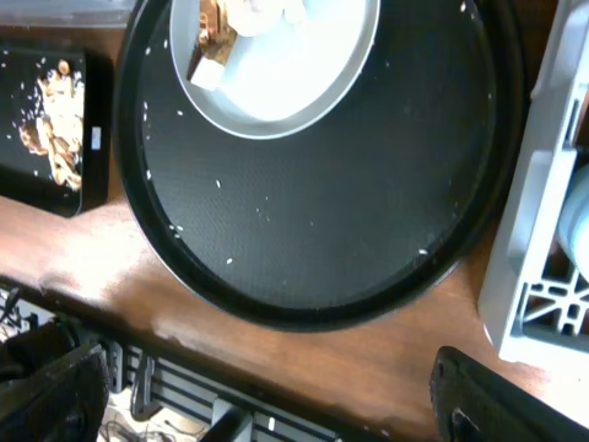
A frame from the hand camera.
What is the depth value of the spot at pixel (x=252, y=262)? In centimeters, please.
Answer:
38 cm.
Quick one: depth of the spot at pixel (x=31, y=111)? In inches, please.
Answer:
19 in.
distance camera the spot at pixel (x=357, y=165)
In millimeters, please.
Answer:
332 mm.
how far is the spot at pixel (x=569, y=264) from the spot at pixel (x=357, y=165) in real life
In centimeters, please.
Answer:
16 cm.
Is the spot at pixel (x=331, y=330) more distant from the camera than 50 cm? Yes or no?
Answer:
No.
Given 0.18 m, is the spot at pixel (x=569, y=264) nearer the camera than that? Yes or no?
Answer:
No.
